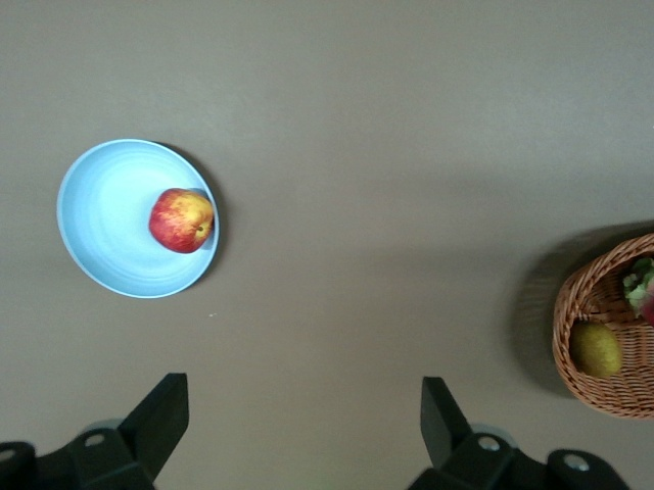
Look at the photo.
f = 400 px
[request] Nudge the dragon fruit located at column 639, row 283 a little leftward in the picture: are the apple and the dragon fruit located at column 639, row 283 then closer together or further apart?
[reply] closer together
[request] To push the apple off the nearer of the photo's left and right edges, which side of it do I poke, left or right?
[reply] right
[request] If the apple rested centered on top of the blue plate located at column 109, row 191, would it hide the blue plate located at column 109, row 191 from a camera looking straight down?
[reply] no
[request] Answer true or false: the apple would be the longer one if set beside the blue plate located at column 109, row 191.
[reply] false
[request] Suppose the dragon fruit located at column 639, row 283 gets bumped rightward in the photo. Does that move it toward the centre?
[reply] no
